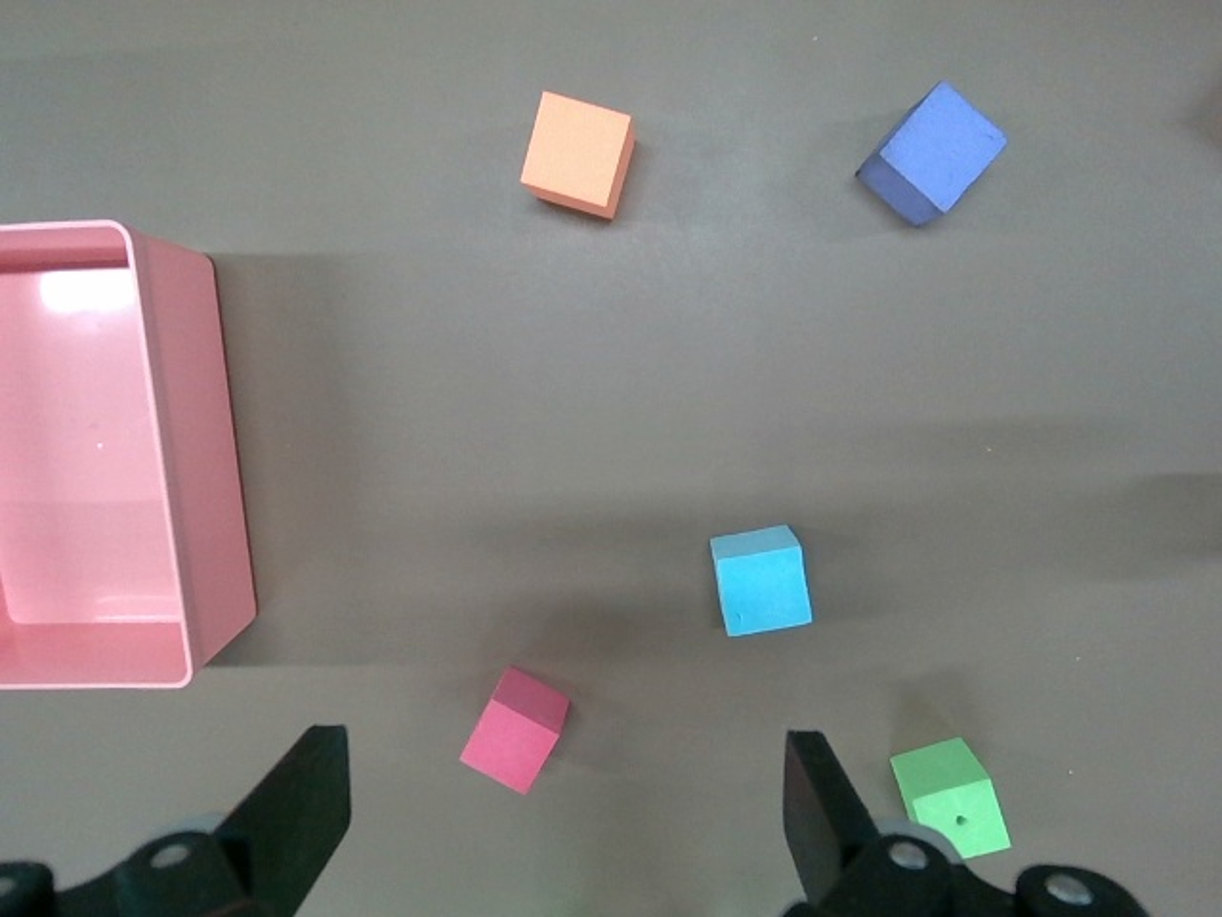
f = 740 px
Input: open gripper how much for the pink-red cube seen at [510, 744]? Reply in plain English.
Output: The width of the pink-red cube seen at [510, 744] is 0.058 m.
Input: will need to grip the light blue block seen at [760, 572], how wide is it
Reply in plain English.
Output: The light blue block seen at [760, 572] measures 0.061 m across.
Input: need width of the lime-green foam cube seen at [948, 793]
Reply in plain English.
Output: To grasp the lime-green foam cube seen at [948, 793], the gripper must open about 0.065 m.
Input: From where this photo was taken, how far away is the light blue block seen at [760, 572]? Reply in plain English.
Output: The scene depth at the light blue block seen at [760, 572] is 0.529 m.
